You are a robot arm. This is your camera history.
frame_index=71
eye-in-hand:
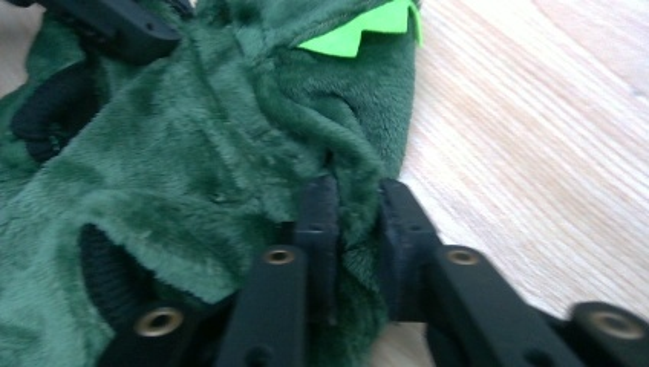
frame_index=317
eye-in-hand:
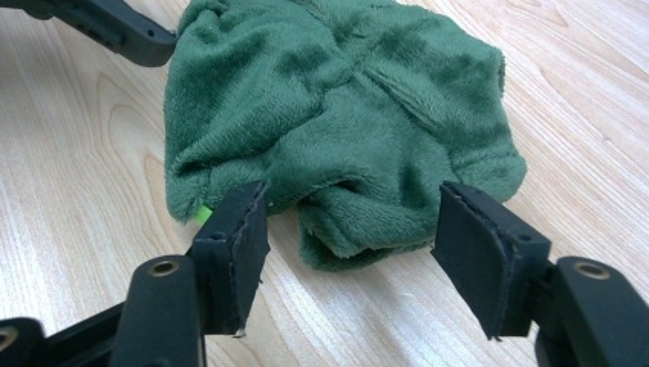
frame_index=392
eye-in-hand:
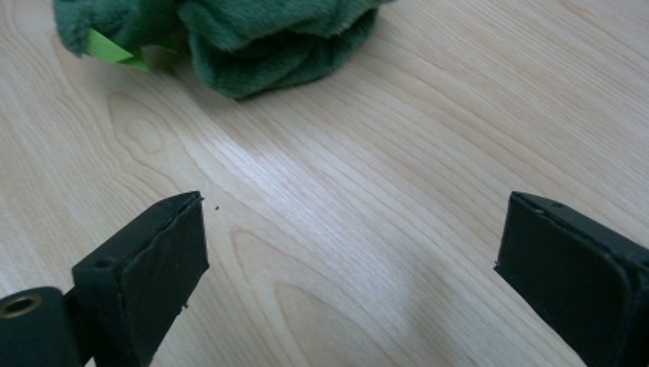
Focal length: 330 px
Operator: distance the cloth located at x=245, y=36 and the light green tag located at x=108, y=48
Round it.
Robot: About 0.06 m.
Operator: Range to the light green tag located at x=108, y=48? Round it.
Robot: About 0.13 m.
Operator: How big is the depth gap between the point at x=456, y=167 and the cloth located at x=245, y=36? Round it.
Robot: About 0.03 m.
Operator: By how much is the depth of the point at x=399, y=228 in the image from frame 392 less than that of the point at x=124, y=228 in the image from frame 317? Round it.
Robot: 0.02 m.
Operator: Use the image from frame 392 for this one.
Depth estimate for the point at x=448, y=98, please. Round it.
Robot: About 0.16 m.
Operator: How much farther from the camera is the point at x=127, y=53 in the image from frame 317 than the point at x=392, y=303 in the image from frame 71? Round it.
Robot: 0.07 m.
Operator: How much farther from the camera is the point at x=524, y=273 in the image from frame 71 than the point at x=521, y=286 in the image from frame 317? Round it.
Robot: 0.03 m.
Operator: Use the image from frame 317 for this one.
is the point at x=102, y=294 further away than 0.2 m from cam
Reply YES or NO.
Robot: NO.
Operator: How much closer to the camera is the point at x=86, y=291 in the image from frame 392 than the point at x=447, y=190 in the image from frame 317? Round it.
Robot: 0.04 m.
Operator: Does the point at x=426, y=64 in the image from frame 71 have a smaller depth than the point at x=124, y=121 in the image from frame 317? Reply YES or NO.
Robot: YES.
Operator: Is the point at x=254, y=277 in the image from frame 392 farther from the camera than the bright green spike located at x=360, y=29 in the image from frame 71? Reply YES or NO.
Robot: YES.
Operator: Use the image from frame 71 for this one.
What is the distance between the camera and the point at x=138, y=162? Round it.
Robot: About 0.09 m.
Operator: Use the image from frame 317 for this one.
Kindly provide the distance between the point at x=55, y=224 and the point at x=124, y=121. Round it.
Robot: About 0.06 m.
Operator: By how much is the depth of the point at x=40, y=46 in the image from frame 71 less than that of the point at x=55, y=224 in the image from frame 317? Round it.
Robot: 0.05 m.
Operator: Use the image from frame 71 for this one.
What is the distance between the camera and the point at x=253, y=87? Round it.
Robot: About 0.11 m.
